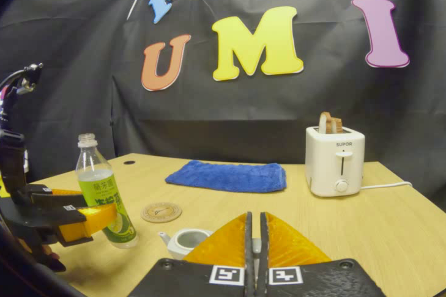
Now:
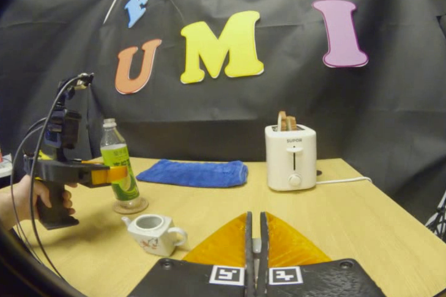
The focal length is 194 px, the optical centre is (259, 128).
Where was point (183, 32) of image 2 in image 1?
[214, 27]
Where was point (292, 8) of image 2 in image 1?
[329, 4]
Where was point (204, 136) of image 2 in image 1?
[238, 136]
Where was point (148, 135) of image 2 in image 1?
[177, 135]
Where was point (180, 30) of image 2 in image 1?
[211, 26]
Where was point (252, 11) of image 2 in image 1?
[288, 7]
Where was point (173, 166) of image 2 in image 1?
[205, 168]
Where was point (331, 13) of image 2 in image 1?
[371, 11]
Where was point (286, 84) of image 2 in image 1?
[327, 83]
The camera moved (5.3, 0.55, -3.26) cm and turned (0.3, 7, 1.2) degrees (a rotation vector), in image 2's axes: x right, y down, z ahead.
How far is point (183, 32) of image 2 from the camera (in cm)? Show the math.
Same point in image 1: (214, 27)
Lens distortion: too large to triangulate
Estimated depth ≈ 71.9 cm
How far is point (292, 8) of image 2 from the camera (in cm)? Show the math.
Same point in image 1: (329, 4)
Lens distortion: too large to triangulate
Estimated depth ≈ 59.7 cm
